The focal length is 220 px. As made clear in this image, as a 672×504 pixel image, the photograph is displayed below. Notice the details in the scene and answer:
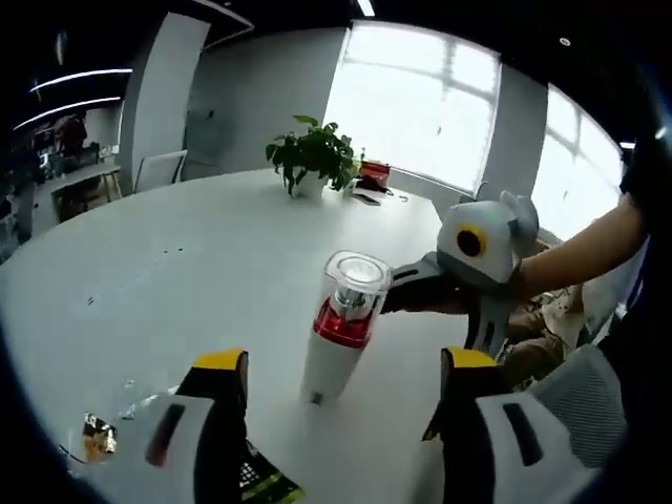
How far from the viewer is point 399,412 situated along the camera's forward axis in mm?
194

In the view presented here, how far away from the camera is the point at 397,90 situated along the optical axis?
72.27 inches

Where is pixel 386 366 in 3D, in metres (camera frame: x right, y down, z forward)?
(0.060, 0.149, 0.253)

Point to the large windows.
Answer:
(420, 100)

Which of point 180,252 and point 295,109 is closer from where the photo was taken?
point 180,252

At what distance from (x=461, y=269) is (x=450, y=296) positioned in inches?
1.41

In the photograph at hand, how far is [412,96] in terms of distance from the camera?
1815mm

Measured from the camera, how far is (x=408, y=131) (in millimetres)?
1989

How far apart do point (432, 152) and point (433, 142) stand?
0.116 m

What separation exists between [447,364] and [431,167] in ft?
7.768

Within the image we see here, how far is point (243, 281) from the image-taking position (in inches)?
13.35

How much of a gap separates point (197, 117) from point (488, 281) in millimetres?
3817

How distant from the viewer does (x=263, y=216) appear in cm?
60.8

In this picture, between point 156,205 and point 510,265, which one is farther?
point 156,205

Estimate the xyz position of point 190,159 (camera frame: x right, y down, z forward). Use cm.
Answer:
(-236.3, -145.4, 268.9)

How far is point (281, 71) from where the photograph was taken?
197.0 cm

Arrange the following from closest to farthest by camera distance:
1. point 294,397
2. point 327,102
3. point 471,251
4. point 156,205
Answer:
point 471,251, point 294,397, point 156,205, point 327,102

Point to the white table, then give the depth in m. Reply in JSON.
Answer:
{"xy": [158, 284], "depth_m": 0.270}

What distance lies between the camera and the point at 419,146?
2.021 m

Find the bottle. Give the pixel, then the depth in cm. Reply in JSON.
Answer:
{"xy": [341, 336], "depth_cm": 13.1}
